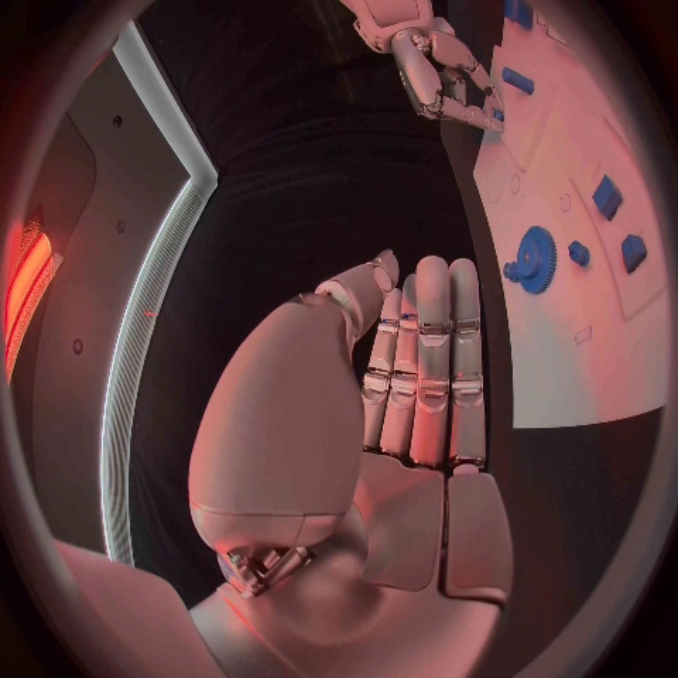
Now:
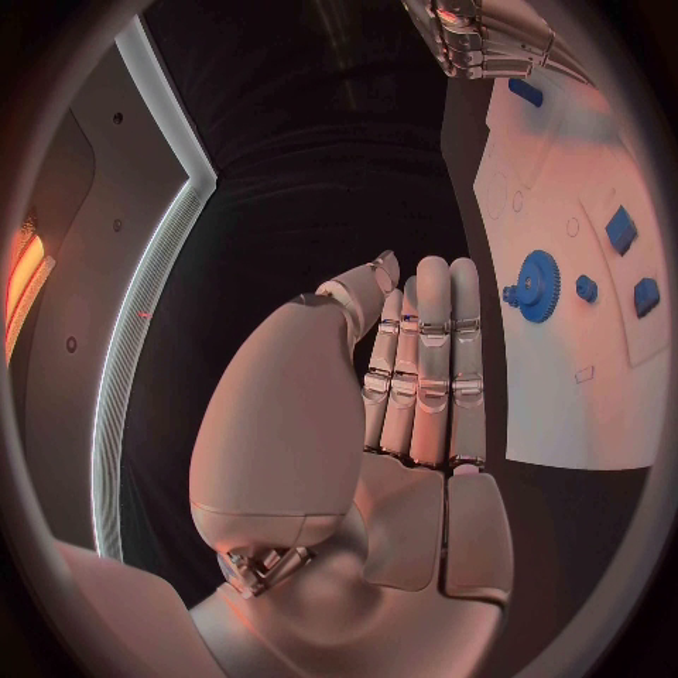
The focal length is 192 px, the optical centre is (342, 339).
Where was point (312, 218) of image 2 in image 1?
[315, 210]
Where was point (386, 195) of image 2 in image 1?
[387, 186]
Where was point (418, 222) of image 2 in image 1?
[420, 211]
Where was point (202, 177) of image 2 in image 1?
[203, 175]
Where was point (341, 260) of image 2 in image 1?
[345, 250]
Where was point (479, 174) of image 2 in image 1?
[478, 161]
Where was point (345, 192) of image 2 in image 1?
[347, 184]
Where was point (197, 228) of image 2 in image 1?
[199, 225]
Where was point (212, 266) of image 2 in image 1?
[216, 261]
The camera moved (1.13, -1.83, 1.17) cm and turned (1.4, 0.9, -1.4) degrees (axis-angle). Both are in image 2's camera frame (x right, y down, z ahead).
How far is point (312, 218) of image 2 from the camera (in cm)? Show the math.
Same point in image 1: (315, 210)
Lens distortion: too large to triangulate
Depth ~ 84.9 cm
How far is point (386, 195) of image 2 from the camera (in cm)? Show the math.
Same point in image 1: (387, 186)
Lens distortion: too large to triangulate
Depth ~ 79.6 cm
